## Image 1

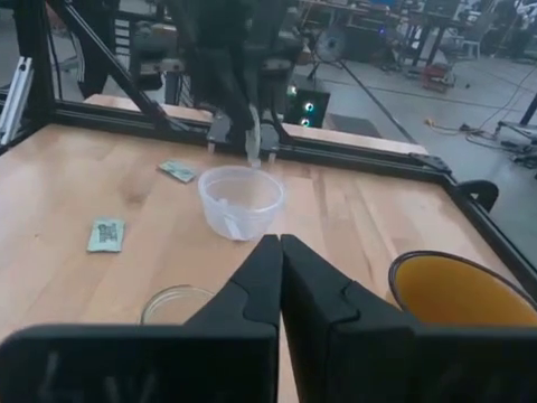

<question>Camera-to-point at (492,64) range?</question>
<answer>Maybe 449.9 centimetres.</answer>
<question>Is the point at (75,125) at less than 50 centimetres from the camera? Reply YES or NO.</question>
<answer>NO</answer>
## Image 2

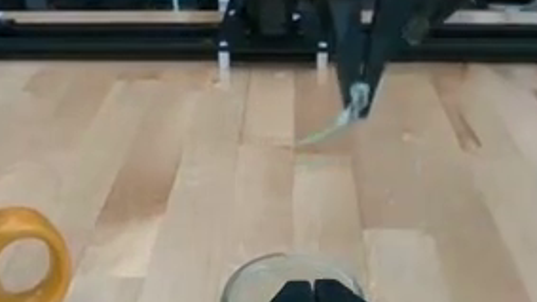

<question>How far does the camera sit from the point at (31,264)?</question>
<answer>40.1 centimetres, roughly.</answer>
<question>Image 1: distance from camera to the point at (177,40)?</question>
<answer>32.6 centimetres, roughly.</answer>
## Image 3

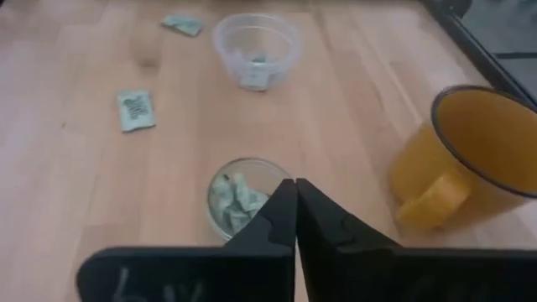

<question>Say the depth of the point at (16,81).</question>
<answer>Somewhere near 30.6 centimetres.</answer>
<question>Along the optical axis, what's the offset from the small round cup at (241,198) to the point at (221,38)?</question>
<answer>Around 10.8 centimetres deeper.</answer>
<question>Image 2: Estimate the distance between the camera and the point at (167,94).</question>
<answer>Looks like 64.4 centimetres.</answer>
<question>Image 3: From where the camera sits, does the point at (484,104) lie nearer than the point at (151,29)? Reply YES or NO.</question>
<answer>YES</answer>
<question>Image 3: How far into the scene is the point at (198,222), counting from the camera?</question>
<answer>About 23.7 centimetres.</answer>
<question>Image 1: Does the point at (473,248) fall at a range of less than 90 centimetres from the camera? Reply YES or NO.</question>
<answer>YES</answer>
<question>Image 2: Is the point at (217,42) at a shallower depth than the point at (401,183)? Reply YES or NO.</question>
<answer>NO</answer>
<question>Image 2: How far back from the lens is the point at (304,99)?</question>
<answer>Looks like 63.0 centimetres.</answer>
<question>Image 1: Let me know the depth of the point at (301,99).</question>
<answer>Estimated at 264.4 centimetres.</answer>
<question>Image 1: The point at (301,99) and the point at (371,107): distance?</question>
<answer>Roughly 133.5 centimetres in a straight line.</answer>
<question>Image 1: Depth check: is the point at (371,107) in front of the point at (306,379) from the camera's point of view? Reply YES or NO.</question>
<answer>NO</answer>
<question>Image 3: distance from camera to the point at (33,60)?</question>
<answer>32.6 centimetres.</answer>
